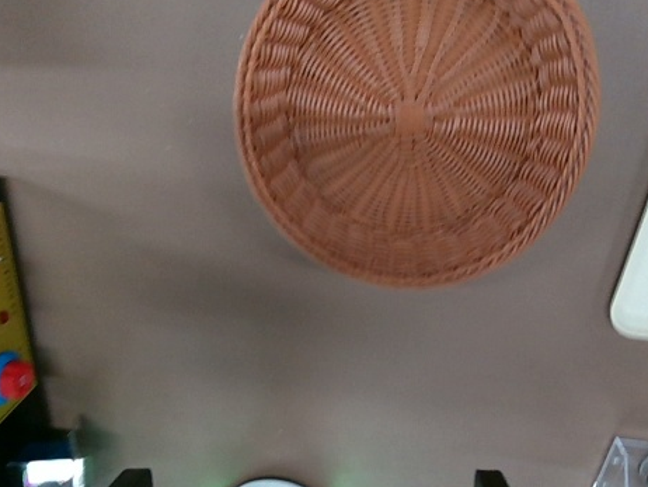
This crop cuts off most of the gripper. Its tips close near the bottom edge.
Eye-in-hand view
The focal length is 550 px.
For alignment with the basket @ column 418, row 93, how should the TCP move across and up or down in its own frame, in centimetres? Reply in plain English.
Translate 6.6cm to the right and 18.1cm up.

Would moving the gripper 60cm in its pointing direction leave it still before the basket? Answer yes or no.
No.

